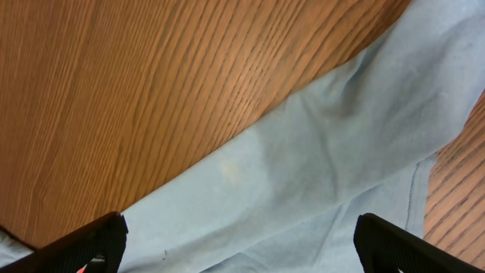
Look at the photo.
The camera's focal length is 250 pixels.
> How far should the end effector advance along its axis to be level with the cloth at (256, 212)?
Around 0.131 meters to go.
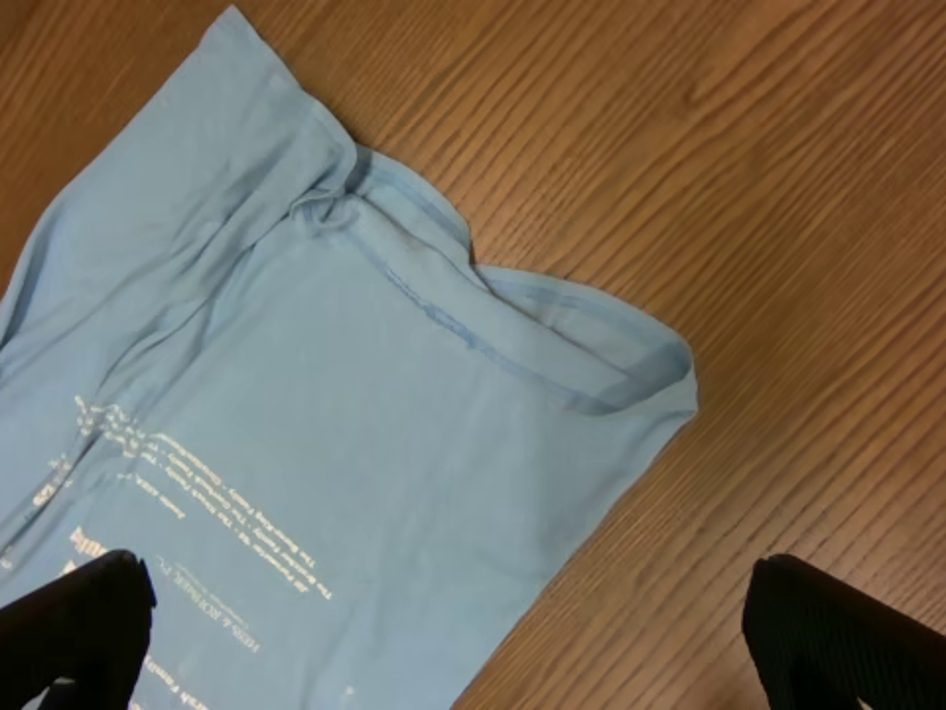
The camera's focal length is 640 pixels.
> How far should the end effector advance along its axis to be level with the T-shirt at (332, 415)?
Around 0.277 meters to go.
